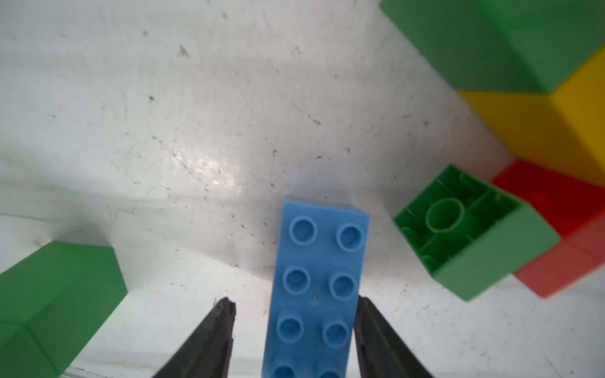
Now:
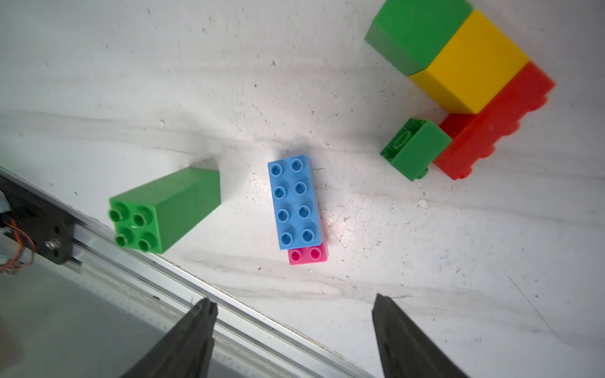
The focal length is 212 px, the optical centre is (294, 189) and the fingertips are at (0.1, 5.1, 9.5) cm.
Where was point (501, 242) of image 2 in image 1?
[546, 323]
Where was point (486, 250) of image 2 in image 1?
[524, 332]
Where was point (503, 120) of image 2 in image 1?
out of view
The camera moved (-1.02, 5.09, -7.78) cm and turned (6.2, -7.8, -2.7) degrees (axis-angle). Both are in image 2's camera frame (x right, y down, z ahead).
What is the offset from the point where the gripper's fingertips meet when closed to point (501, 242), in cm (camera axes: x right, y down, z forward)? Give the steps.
Same point in image 1: (546, 323)
Lens distortion: small
Without the rotation = (546, 323) rotated by (-6.2, 7.8, 2.7) degrees = (652, 410)
Parallax in y = 410 - 242 = 168 px
Pixels from centre = 410 - 189 = 221 px
Depth = (focal length * move down - pixels from centre * move ahead) / parallax = (212 * 5.09 - 221 * (-7.78)) / 168 = (1079.08 - (-1719.38)) / 168 = 2798.46 / 168 = 16.7 cm
Right of the camera: about 16.4 cm
Down from the camera: about 3.9 cm
From the fingertips = (right, down, depth) - fingertips = (16.4, 3.9, 16.7) - (0.1, 5.1, 9.5) = (16.3, -1.2, 7.2) cm
Is that point where the fingertips would close? no
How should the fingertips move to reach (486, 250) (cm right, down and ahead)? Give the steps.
Same point in image 1: (524, 332)
Lens distortion: small
Without the rotation = (524, 332) rotated by (-6.2, 7.8, 2.7) degrees = (618, 417)
Parallax in y = 417 - 250 = 167 px
Pixels from centre = 417 - 189 = 228 px
Depth = (focal length * move down - pixels from centre * move ahead) / parallax = (212 * 5.09 - 228 * (-7.78)) / 167 = (1079.08 - (-1773.84)) / 167 = 2852.92 / 167 = 17.1 cm
Right of the camera: about 15.5 cm
Down from the camera: about 4.7 cm
From the fingertips = (right, down, depth) - fingertips = (15.5, 4.7, 17.1) - (0.1, 5.1, 9.5) = (15.4, -0.4, 7.6) cm
Is that point where the fingertips would close? no
